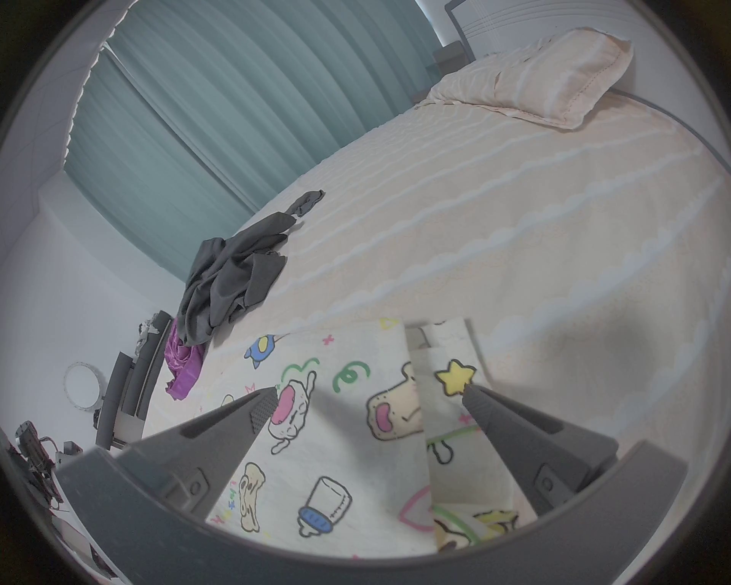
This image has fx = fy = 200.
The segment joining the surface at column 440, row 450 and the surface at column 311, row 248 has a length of 0.313 metres.
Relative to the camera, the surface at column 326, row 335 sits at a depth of 0.127 metres.
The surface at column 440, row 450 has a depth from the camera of 0.080 metres.
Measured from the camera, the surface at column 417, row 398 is 0.088 metres away.
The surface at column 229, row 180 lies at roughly 1.191 metres from the camera.
